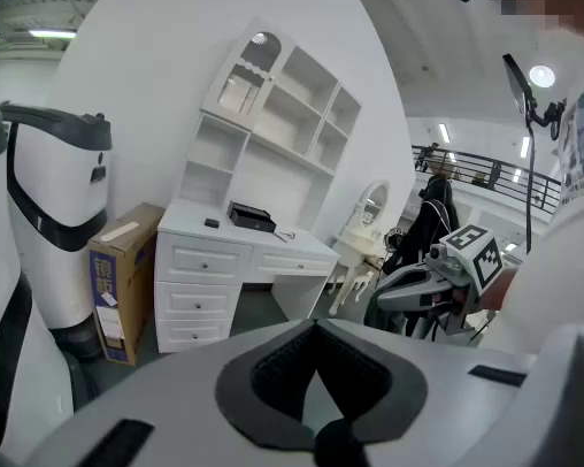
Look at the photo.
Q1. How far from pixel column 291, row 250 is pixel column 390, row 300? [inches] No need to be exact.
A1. ~28 inches

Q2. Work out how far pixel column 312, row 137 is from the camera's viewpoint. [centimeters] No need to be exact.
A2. Approximately 110 centimeters.

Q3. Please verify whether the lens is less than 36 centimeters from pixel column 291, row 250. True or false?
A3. False

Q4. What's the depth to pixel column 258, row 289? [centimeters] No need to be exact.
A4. Roughly 171 centimeters.

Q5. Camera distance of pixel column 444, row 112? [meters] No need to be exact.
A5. The camera is 2.97 meters from pixel column 444, row 112.

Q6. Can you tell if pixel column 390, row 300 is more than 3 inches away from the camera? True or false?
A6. True

